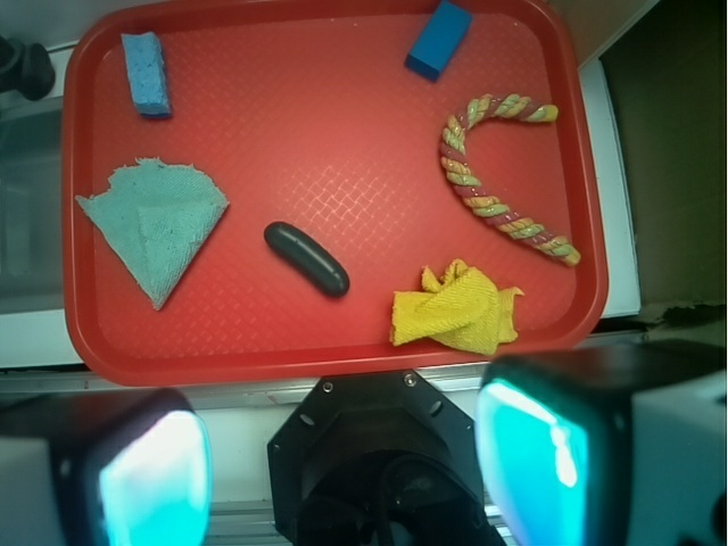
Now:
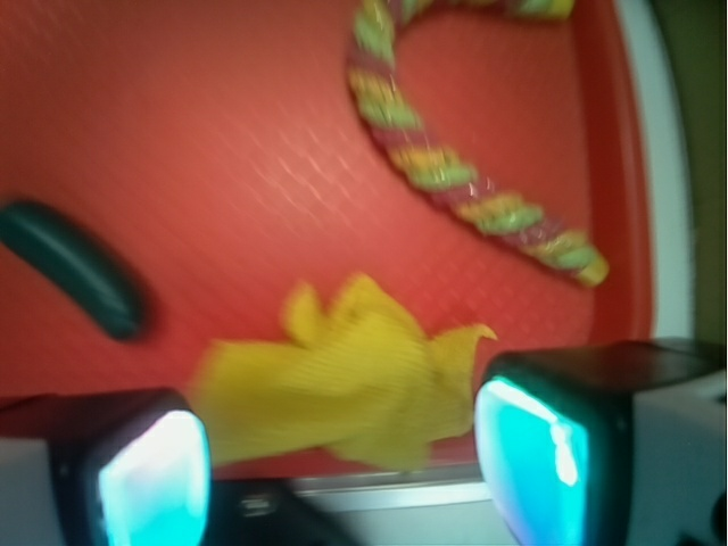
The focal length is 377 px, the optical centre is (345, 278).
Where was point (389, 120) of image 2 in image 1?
[464, 181]
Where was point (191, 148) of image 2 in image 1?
[357, 194]
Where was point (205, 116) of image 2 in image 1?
[365, 178]
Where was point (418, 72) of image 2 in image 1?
[479, 157]
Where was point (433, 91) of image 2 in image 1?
[487, 167]
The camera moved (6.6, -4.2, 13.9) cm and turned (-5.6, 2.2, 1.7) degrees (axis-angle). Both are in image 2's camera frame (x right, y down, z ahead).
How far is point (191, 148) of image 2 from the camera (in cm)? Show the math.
In image 1: (357, 194)
Lens distortion: small
With the camera's turn undone = (357, 194) rotated by (5.6, -2.2, -1.7) degrees = (340, 154)
Disparity in x = 340 − 191 = 149 px
Pixels from centre = 340 − 345 = -5 px
Depth = (focal length × move right − pixels from centre × move ahead) ÷ disparity = (377 × 6.6 − (-5) × 13.9) ÷ 149 = (2488.2 − (-69.5)) ÷ 149 = 2557.7 ÷ 149 = 17.2 cm
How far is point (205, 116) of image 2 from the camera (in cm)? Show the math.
In image 1: (365, 178)
Lens distortion: small
With the camera's turn undone = (365, 178) rotated by (5.6, -2.2, -1.7) degrees = (347, 137)
Disparity in x = 347 − 205 = 142 px
Pixels from centre = 347 − 345 = 2 px
Depth = (focal length × move right − pixels from centre × move ahead) ÷ disparity = (377 × 6.6 − 2 × 13.9) ÷ 142 = (2488.2 − 27.8) ÷ 142 = 2460.4 ÷ 142 = 17.3 cm
